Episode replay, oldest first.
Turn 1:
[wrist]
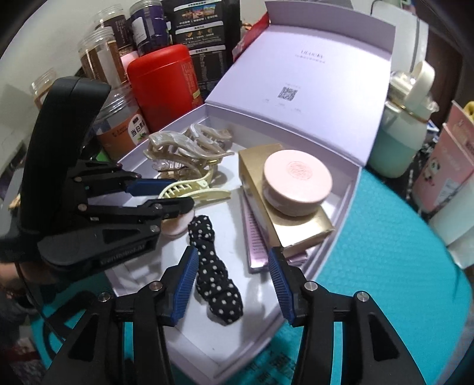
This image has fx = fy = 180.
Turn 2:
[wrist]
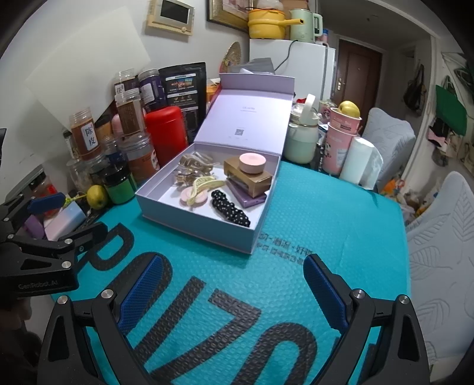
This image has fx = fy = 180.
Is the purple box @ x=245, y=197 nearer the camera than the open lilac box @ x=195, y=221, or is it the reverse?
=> The open lilac box sits closer.
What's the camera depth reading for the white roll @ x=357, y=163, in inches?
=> Around 14.6 inches.
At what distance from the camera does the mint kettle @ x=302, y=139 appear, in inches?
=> About 16.8 inches from the camera.
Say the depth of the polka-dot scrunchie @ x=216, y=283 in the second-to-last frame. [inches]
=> About 5.2 inches.
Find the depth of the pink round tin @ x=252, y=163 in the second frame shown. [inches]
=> Depth: 12.7 inches.
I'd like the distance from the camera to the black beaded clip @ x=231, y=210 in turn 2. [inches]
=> I'd estimate 12.2 inches.
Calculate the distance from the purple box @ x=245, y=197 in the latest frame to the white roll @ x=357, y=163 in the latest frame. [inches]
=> 11.8 inches
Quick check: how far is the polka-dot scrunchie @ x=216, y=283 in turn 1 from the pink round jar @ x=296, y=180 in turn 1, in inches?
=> Approximately 3.8 inches.
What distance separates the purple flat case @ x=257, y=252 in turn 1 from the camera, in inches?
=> Its depth is about 5.9 inches.
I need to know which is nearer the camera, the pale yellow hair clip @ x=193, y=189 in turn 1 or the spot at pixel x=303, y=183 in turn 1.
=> That's the spot at pixel x=303, y=183 in turn 1.
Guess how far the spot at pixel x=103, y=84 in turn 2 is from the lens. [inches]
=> Maybe 11.8 inches.
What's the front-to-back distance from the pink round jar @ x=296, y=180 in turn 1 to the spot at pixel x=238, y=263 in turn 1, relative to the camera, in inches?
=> Just about 1.9 inches.
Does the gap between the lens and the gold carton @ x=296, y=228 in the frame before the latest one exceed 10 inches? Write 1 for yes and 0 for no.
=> 0
